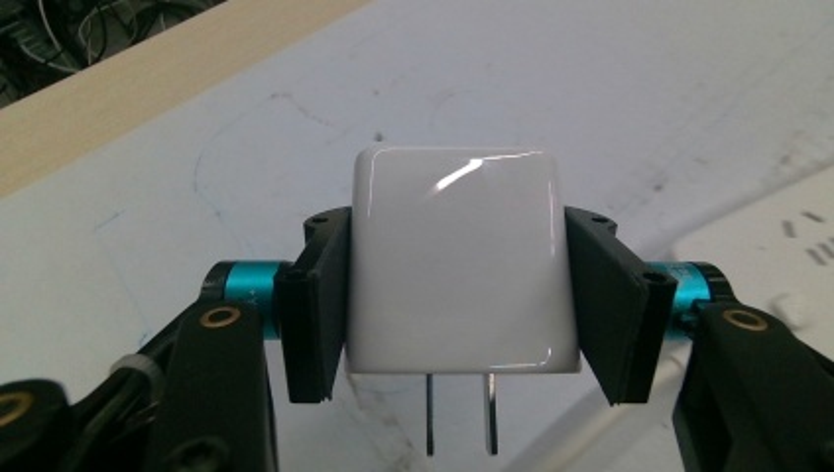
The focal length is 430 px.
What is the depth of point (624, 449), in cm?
17.0
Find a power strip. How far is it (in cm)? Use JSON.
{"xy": [768, 244], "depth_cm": 17.6}
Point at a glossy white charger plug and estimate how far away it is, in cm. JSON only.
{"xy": [461, 299], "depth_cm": 9.1}
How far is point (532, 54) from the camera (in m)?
0.262
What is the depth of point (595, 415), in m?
0.172
